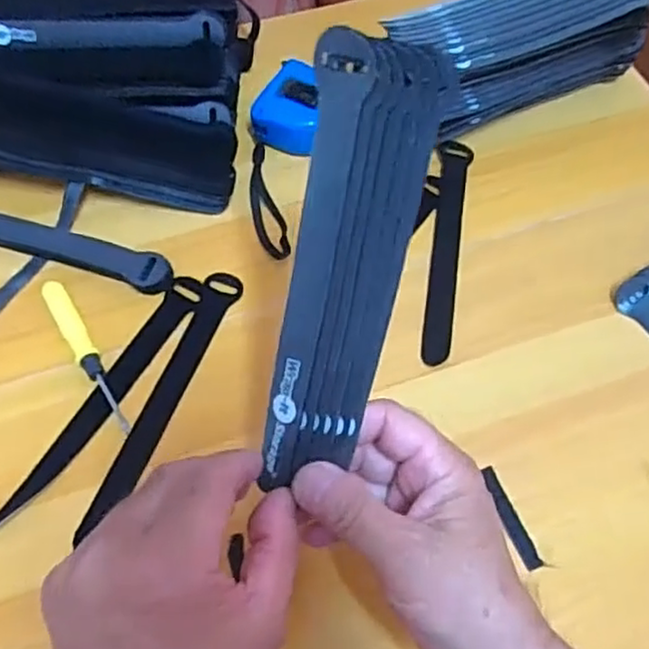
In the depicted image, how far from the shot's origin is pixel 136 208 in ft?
1.694

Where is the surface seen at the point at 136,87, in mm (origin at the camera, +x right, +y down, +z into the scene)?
(-127, -160, 460)

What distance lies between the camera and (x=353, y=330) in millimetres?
290

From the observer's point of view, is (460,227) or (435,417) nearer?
(435,417)

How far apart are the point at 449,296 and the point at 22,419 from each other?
0.286 m

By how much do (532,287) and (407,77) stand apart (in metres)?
0.254

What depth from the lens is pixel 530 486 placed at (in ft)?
1.310

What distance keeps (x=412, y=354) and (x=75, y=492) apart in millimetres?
223

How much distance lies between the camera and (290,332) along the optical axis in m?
0.297

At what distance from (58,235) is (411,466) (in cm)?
32.1

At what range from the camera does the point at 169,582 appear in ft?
0.782

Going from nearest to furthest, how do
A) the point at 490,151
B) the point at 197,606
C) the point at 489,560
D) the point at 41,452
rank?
the point at 197,606, the point at 489,560, the point at 41,452, the point at 490,151

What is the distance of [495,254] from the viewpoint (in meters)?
0.486

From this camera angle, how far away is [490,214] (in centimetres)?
50.5

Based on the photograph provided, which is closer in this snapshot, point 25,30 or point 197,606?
point 197,606

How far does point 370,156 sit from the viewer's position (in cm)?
26.4

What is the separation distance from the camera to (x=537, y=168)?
537 millimetres

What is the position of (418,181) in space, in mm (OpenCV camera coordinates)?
(37, -56, 267)

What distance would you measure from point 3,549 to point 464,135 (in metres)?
0.429

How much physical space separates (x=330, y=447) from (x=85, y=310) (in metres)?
0.228

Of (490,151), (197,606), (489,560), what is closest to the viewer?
(197,606)

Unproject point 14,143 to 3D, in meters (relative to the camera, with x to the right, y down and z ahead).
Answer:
(-0.210, -0.122, 0.463)

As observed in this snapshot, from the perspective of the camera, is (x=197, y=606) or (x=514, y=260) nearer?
(x=197, y=606)
